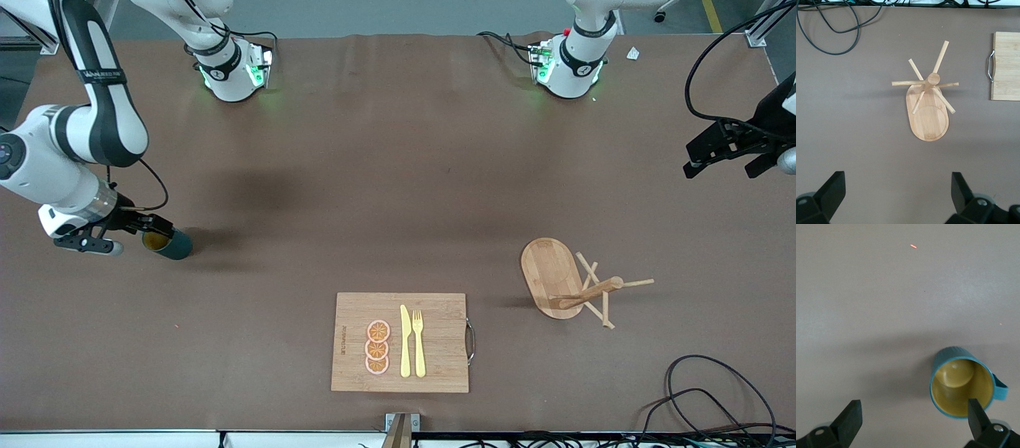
Query: Would you need to slide right to line up with the loop handle at column 1001, row 388? (yes/no)
Result: yes
Query: how far forward must the claw go to be level with the loop handle at column 1001, row 388
Use a full sentence.
Result: Measured along the approach axis, the fingertips are short of the loop handle at column 1001, row 388 by 64 mm.
